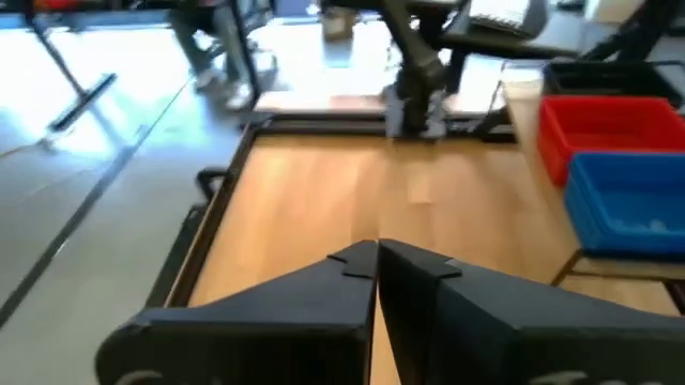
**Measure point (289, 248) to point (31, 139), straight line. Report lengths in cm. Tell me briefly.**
Approximately 289.0cm.

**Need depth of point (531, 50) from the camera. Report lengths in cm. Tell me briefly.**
It's roughly 91.9cm from the lens.

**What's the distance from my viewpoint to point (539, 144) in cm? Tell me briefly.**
I'd say 52.2cm.

